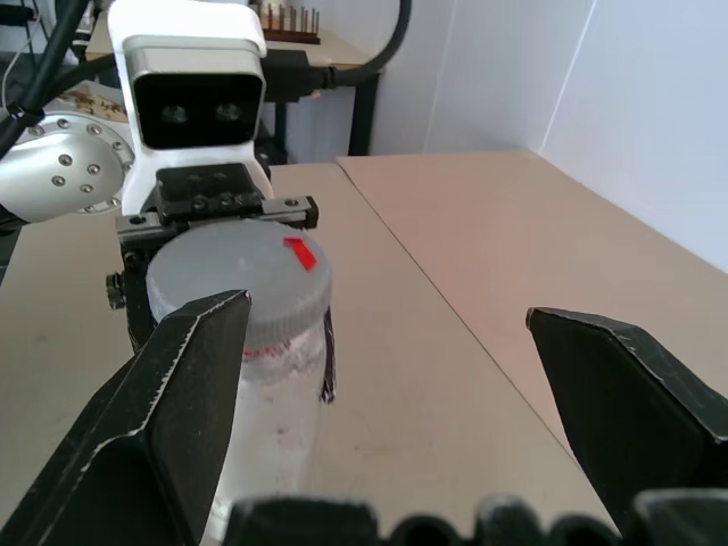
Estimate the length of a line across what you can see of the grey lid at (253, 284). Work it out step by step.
True size ~ 4.9 cm
Edge pixels: (147, 284), (330, 284)
Size in the image = 330 - 147 = 183 px
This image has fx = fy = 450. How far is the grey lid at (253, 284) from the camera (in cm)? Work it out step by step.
Distance from the camera = focal length * true size / size in the image = 450 * 4.9 / 183 = 12.0 cm
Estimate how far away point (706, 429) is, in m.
0.06
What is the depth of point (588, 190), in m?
0.79
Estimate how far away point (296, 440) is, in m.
0.15
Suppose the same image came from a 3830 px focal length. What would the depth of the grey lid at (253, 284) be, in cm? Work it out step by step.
Distance from the camera = focal length * true size / size in the image = 3830 * 4.9 / 183 = 102.6 cm
